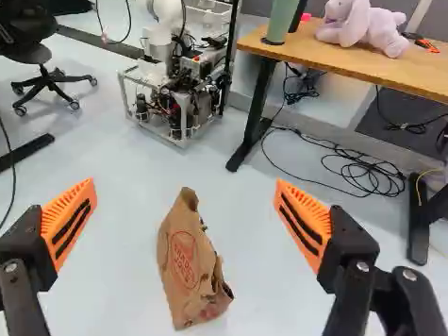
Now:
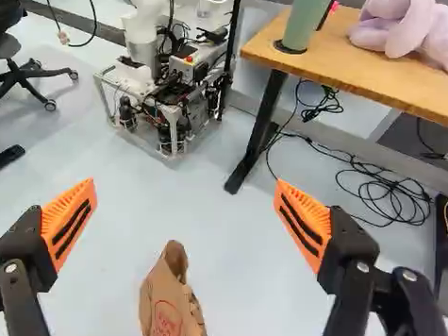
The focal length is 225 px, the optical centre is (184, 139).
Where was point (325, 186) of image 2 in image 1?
[313, 167]
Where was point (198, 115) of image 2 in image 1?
[203, 107]
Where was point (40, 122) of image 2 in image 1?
[64, 118]
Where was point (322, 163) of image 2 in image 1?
[309, 150]
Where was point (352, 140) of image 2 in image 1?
[334, 130]
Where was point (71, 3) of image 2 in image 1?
[88, 25]
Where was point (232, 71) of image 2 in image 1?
[230, 72]
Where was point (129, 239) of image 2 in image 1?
[146, 205]
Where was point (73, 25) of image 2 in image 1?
[90, 43]
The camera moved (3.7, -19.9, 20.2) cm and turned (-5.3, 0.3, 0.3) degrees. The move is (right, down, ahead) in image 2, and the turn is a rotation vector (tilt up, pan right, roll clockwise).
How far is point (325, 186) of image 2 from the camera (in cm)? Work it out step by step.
In image 1: (313, 167)
Lens distortion: small
Corrected for the turn = (313, 167) rotated by (5.3, -0.3, -0.3) degrees = (311, 145)
Parallax in y = 145 - 186 = -41 px
Pixels from centre = 145 - 139 = 6 px
Depth = (focal length * move down - pixels from centre * move ahead) / parallax = (225 * (-19.9) - 6 * 20.2) / (-41) = (-4477.5 - 121.2) / (-41) = -4598.7 / (-41) = 112.2 cm
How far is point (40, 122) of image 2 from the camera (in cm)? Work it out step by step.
In image 1: (64, 118)
Lens distortion: small
Corrected for the turn = (64, 118) rotated by (5.3, -0.3, -0.3) degrees = (61, 97)
Parallax in y = 97 - 122 = -25 px
Pixels from centre = 97 - 139 = -42 px
Depth = (focal length * move down - pixels from centre * move ahead) / parallax = (225 * (-19.9) - (-42) * 20.2) / (-25) = (-4477.5 - (-848.4)) / (-25) = -3629.1 / (-25) = 145.2 cm
